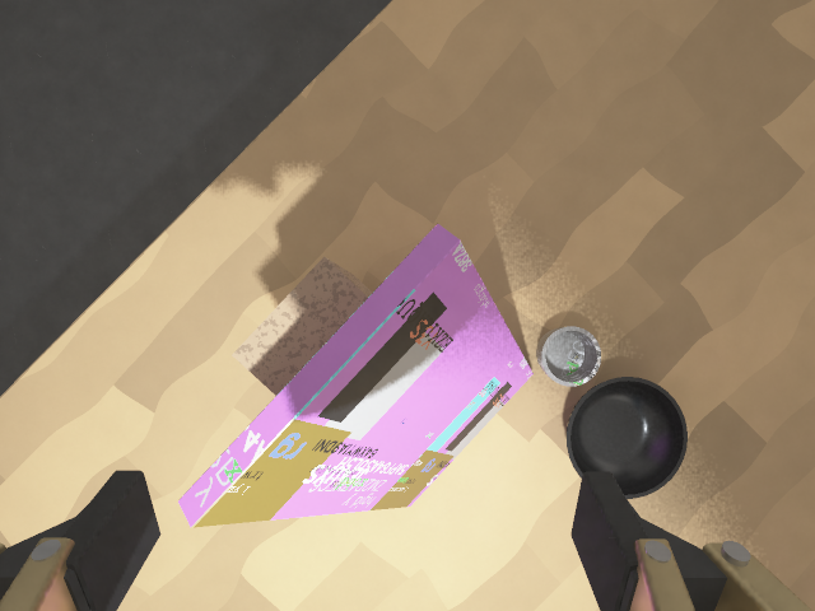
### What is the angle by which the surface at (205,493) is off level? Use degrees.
31 degrees.

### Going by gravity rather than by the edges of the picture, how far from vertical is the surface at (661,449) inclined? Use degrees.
35 degrees.

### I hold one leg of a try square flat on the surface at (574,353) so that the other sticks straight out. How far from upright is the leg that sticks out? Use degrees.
0 degrees.

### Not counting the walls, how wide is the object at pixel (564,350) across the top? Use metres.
0.04m.

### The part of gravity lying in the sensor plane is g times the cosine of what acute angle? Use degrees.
88 degrees.

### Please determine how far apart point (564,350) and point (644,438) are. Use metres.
0.09m.

